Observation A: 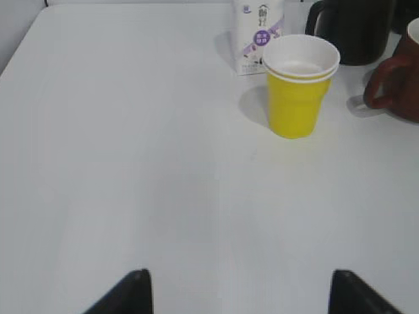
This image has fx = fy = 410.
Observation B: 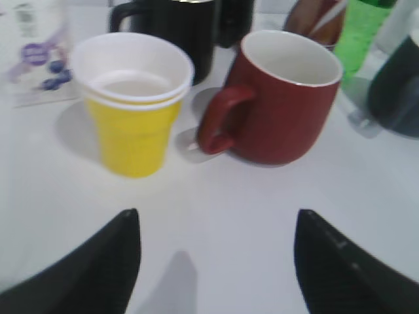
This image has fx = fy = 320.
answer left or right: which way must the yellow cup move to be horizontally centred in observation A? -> Left
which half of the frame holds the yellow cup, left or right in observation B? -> Left
